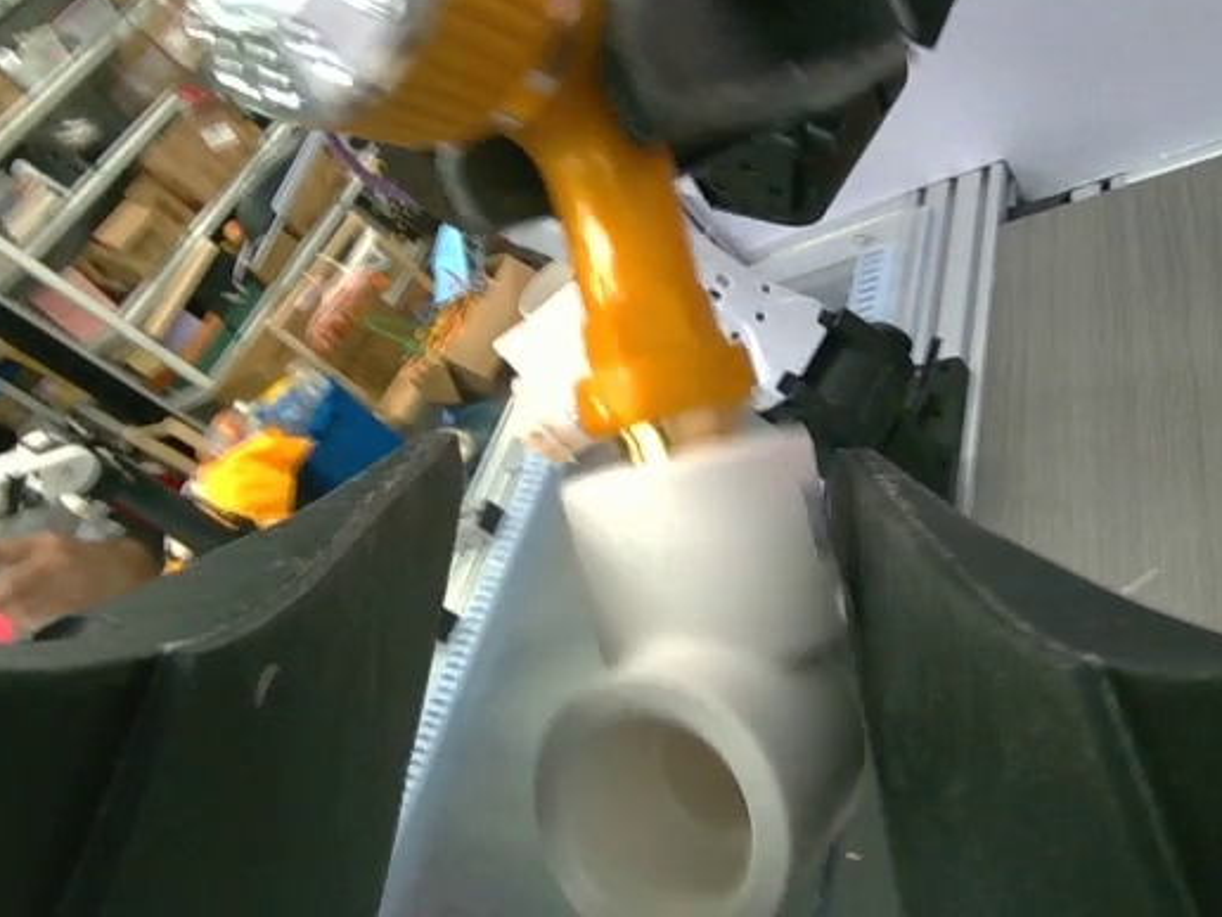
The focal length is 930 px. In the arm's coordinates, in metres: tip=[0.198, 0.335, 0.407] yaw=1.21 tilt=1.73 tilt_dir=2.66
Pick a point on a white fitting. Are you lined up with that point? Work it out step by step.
White fitting: pixel (699, 768)
Where the gripper would land if it went straight down: (642, 459)
Gap right in the image ≈ 0.001 m
Gap up in the image ≈ -0.046 m
Image right, in the arm's axes = (cos(yaw), sin(yaw)) = (cos(1.21), sin(1.21)) = (0.353, 0.936)
Image up, in the arm's axes = (-sin(yaw), cos(yaw)) = (-0.936, 0.353)
Move = gap right * image right + gap up * image up = 0.001 * (0.353, 0.936) + (-0.046) * (-0.936, 0.353) = (0.043, -0.015) m
New position = tip + move = (0.198, 0.335) + (0.043, -0.015) = (0.241, 0.320) m
Length of the move = sqrt(0.043^2 + (-0.015)^2) = 0.046 m
Lined up (within 0.02 m)? 0.046 >= 0.02, so no
